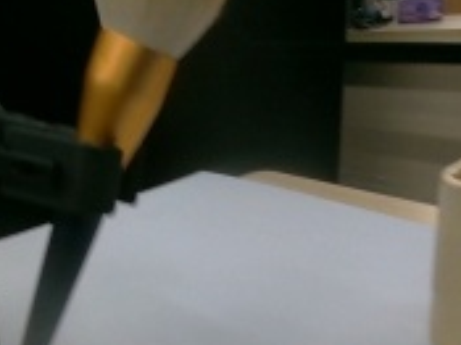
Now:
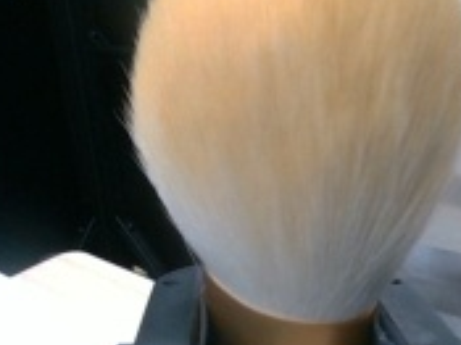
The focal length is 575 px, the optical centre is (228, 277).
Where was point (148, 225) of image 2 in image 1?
hidden
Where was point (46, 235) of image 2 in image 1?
hidden
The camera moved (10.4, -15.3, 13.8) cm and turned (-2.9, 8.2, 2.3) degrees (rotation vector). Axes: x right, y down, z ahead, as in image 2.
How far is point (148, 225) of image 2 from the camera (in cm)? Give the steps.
In image 1: hidden, so can't triangulate
Estimated depth ≈ 152.3 cm
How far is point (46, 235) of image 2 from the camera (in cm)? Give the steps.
In image 1: hidden, so can't triangulate
Estimated depth ≈ 156.2 cm
